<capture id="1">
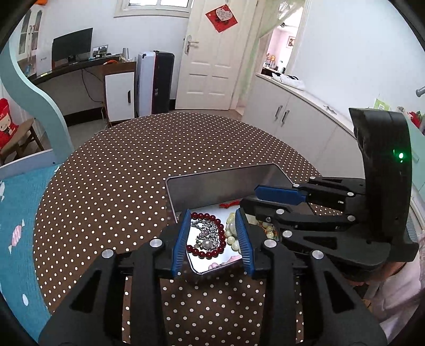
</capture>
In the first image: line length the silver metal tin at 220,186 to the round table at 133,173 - 0.142 m.
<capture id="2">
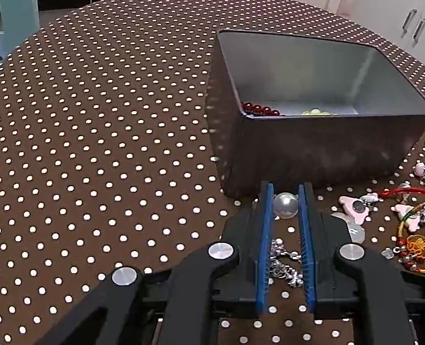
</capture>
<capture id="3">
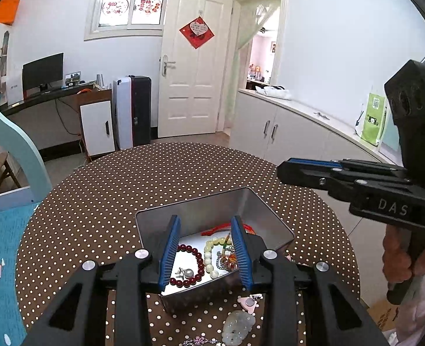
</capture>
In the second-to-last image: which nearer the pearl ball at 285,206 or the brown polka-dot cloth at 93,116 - The pearl ball.
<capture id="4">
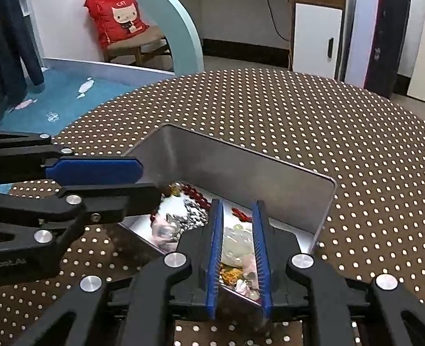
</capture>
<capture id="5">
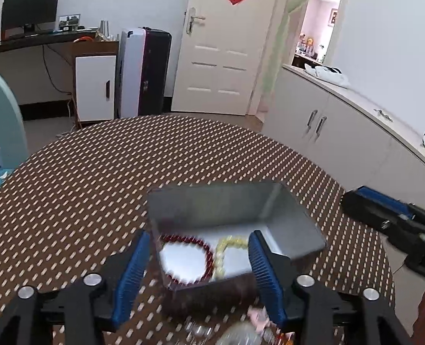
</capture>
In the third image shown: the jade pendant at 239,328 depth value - 0.128 m.
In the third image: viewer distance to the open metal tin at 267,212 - 0.203 m.
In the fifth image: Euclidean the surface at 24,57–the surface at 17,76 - 0.184 m.
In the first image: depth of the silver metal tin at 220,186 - 0.193 m.
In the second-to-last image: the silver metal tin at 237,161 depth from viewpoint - 0.202 m.
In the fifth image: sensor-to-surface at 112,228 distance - 0.232 m.
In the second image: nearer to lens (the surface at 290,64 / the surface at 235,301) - The surface at 235,301.
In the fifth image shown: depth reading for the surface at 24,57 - 1.367 m.
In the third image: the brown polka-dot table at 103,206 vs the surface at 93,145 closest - The brown polka-dot table at 103,206.
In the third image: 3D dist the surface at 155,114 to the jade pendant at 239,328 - 2.242 m.
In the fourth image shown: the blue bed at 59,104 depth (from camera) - 1.013 m.
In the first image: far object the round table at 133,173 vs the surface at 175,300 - The round table at 133,173.
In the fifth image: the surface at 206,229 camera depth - 0.256 m.
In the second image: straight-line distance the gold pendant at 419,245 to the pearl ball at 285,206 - 0.134 m.
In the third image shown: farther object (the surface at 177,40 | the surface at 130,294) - The surface at 177,40.
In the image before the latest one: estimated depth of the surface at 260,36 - 2.103 m.
